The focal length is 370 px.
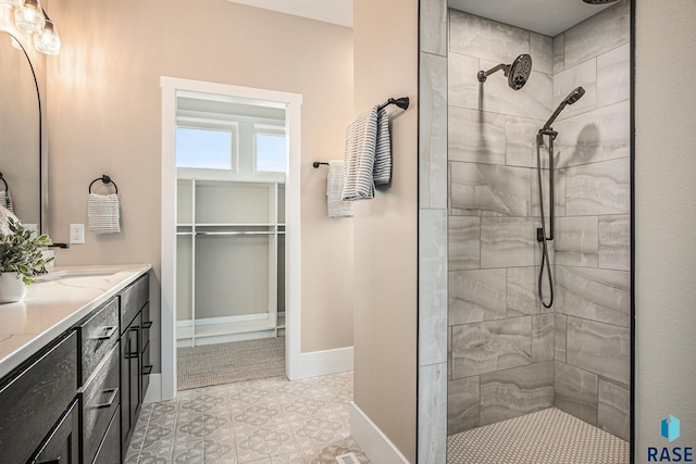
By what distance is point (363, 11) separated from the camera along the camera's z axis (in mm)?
2020

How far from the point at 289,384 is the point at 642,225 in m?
2.55

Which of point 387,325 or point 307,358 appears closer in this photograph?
point 387,325

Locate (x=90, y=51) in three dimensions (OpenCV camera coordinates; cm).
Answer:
(-167, -117, 242)

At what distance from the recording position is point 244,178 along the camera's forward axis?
4195 millimetres

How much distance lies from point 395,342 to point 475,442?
2.88ft

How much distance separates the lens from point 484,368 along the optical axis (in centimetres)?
217

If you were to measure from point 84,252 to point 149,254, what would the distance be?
37 cm

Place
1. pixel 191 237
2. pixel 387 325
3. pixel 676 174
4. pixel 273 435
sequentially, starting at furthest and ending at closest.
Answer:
pixel 191 237 → pixel 273 435 → pixel 387 325 → pixel 676 174

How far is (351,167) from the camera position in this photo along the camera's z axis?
182 centimetres

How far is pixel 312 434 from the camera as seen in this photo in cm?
212

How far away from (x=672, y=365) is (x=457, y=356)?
1.42m

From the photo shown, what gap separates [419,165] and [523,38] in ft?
4.48

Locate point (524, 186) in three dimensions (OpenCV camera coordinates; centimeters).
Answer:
(107, -28, 225)

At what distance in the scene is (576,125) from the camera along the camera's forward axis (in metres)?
2.15

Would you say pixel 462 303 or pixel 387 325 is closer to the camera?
pixel 387 325

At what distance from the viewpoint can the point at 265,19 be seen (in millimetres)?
2840

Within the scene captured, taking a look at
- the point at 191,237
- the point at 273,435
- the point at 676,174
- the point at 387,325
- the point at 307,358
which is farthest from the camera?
the point at 191,237

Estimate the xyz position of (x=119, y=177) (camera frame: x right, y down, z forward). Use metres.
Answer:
(-1.52, -0.36, 2.48)

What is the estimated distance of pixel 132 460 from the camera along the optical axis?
1861 mm

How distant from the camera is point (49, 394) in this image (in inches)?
34.5

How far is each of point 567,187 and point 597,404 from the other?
125 centimetres

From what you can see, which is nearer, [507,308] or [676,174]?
[676,174]
